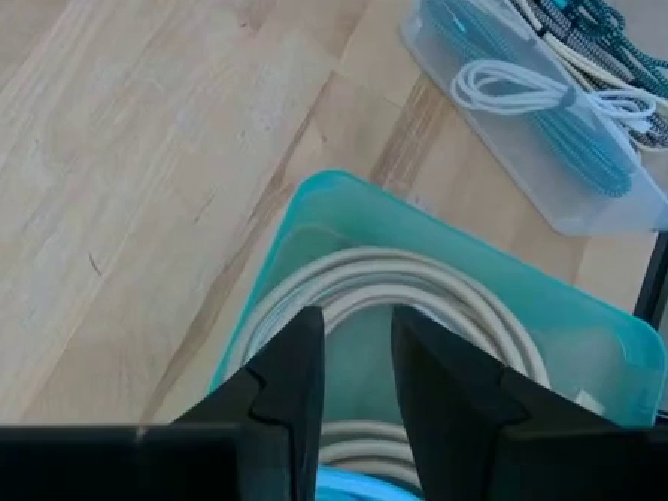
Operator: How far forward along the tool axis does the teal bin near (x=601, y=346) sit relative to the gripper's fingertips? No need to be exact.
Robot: roughly 14 cm
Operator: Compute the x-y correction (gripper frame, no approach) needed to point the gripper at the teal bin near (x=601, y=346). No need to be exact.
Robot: right by 15 cm, then down by 9 cm
